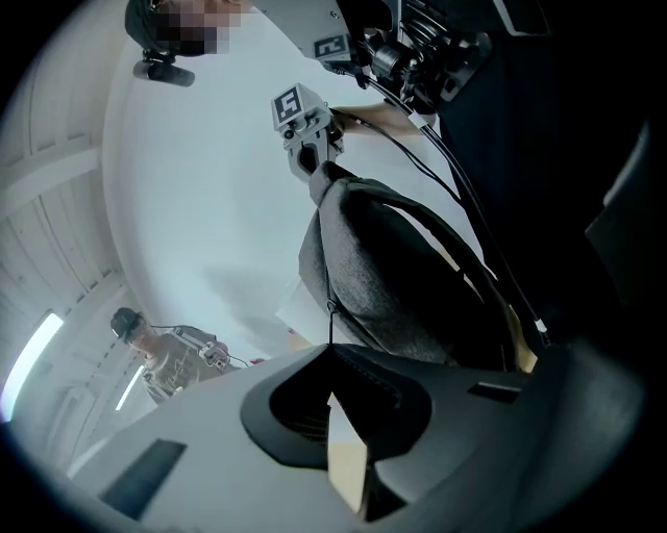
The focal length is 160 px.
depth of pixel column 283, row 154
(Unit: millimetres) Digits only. 454
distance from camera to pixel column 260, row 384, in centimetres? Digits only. 5.5
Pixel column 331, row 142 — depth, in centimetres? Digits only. 21.1
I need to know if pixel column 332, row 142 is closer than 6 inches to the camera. no
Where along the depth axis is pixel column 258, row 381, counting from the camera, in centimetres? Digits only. 5.7
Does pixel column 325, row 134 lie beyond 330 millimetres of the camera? no
